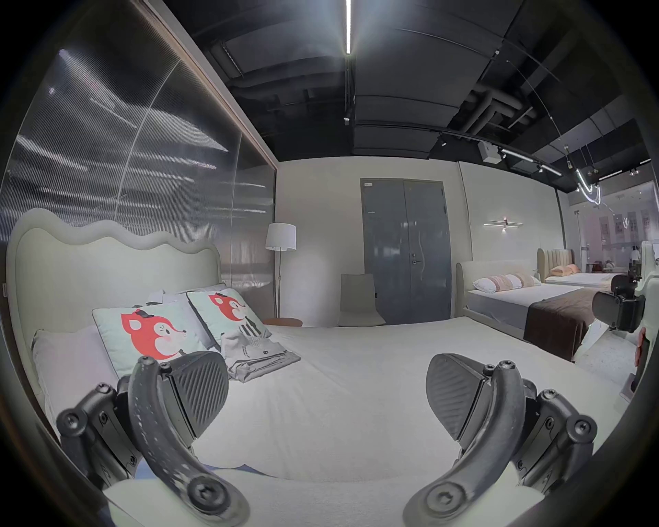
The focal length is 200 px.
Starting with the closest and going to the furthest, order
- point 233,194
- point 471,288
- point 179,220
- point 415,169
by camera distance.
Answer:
1. point 179,220
2. point 233,194
3. point 471,288
4. point 415,169

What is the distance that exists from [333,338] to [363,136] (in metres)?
2.702

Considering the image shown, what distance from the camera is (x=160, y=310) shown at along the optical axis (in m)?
0.537

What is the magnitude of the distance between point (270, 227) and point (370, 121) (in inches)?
74.23

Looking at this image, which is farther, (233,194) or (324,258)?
(324,258)

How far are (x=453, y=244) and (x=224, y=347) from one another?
10.851ft

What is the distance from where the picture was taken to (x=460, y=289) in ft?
8.703

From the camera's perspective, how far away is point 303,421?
16.60 inches

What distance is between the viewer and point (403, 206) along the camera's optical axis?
9.388 feet

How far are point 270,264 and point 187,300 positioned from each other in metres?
1.957

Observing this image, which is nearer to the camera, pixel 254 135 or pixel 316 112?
pixel 254 135

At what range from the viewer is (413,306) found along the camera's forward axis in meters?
2.828

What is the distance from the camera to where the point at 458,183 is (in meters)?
2.783

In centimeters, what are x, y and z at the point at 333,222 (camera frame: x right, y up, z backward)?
(5.5, 61.7, -293.2)

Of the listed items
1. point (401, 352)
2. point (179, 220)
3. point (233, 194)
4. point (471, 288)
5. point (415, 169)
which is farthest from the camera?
point (415, 169)

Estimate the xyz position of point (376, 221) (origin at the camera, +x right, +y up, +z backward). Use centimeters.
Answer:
(70.6, 63.5, -289.1)

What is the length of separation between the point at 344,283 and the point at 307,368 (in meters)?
1.442

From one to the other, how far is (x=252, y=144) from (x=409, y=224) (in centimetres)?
256.0

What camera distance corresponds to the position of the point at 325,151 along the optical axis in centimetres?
296.9

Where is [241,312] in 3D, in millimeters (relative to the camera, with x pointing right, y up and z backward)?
(-501, -280, -1008)

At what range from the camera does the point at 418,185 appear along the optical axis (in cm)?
284.3

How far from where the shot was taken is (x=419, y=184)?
2.842 m

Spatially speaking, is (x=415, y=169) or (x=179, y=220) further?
(x=415, y=169)
